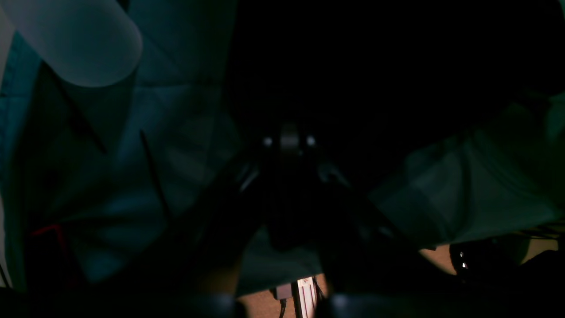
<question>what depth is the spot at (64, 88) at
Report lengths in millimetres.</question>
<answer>219 mm</answer>
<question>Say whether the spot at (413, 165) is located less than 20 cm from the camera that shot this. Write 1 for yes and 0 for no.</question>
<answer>0</answer>
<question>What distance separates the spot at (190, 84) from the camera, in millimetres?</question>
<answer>239 mm</answer>
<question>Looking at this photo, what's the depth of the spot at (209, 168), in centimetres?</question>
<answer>23.1 cm</answer>
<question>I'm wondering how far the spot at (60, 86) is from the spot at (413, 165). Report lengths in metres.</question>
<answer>0.359 m</answer>
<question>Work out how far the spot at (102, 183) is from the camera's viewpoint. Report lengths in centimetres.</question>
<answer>21.5 cm</answer>
